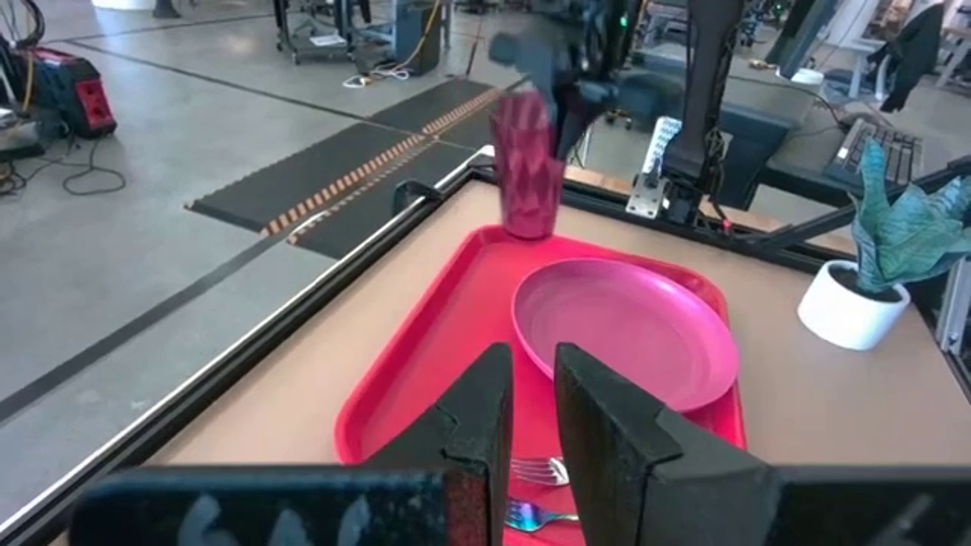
- Does the hand's line of travel pass the cup at x=524, y=160 at a distance of 3.5 cm or less?
- Yep
- What's the forward offset of the cup at x=524, y=160 from the fingertips along the tool axis? Round it. Reply in plain English.
- Roughly 41 cm.
